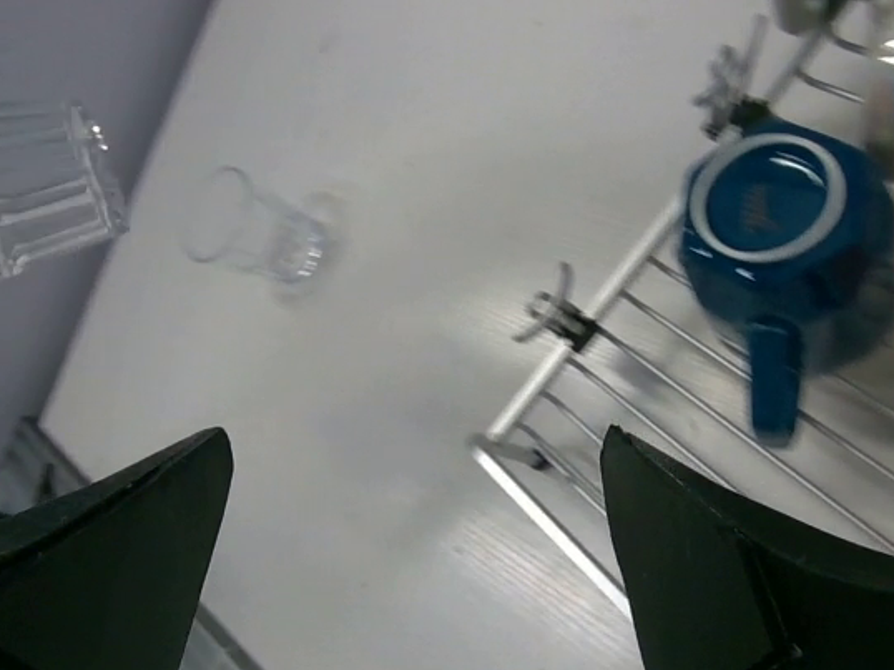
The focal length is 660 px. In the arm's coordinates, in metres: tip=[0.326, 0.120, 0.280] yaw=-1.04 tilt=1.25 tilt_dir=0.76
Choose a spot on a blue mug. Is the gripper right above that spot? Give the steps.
Blue mug: pixel (786, 250)
Where the gripper would land: (709, 517)
Offset right in the image ≈ 0.072 m
Offset up in the image ≈ 0.074 m
Image right, in the arm's axes = (cos(yaw), sin(yaw)) = (cos(-1.04), sin(-1.04)) = (0.506, -0.862)
Image up, in the arm's axes = (-sin(yaw), cos(yaw)) = (0.862, 0.506)
Move = offset right * image right + offset up * image up = 0.072 * (0.506, -0.862) + 0.074 * (0.862, 0.506) = (0.100, -0.025) m
Goal = tip + move = (0.326, 0.120) + (0.100, -0.025) = (0.426, 0.095) m
Distance to move = sqrt(0.100^2 + (-0.025)^2) = 0.103 m
Lined up (within 0.02 m)? 0.103 >= 0.02, so no
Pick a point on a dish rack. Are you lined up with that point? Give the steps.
Dish rack: pixel (640, 361)
Where the gripper would land: (709, 517)
Offset right in the image ≈ -0.026 m
Offset up in the image ≈ 0.092 m
Image right, in the arm's axes = (cos(yaw), sin(yaw)) = (cos(-1.04), sin(-1.04)) = (0.506, -0.862)
Image up, in the arm's axes = (-sin(yaw), cos(yaw)) = (0.862, 0.506)
Move = offset right * image right + offset up * image up = -0.026 * (0.506, -0.862) + 0.092 * (0.862, 0.506) = (0.066, 0.069) m
Goal = tip + move = (0.326, 0.120) + (0.066, 0.069) = (0.392, 0.189) m
Distance to move = sqrt(0.066^2 + 0.069^2) = 0.095 m
Lined up (within 0.02 m)? 0.095 >= 0.02, so no
